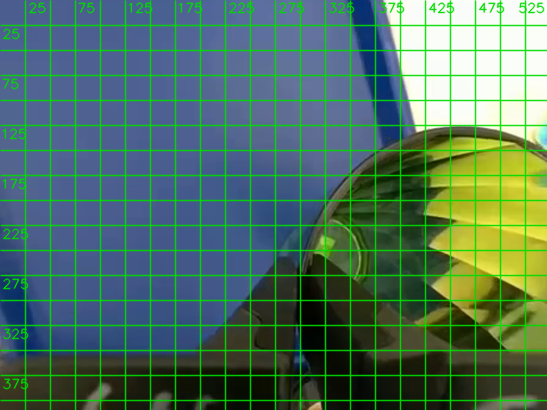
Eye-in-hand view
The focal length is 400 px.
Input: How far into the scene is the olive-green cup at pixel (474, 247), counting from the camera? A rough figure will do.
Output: 14 cm.
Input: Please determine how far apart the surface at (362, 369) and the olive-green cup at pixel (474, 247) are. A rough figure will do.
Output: 10 cm.
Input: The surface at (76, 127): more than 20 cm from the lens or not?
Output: Yes.
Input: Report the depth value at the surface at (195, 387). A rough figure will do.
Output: 4 cm.
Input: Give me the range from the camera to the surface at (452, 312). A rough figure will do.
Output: 14 cm.
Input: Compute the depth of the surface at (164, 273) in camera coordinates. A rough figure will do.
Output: 31 cm.
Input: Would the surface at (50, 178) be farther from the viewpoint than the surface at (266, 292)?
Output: Yes.
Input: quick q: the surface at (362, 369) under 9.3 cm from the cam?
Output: Yes.
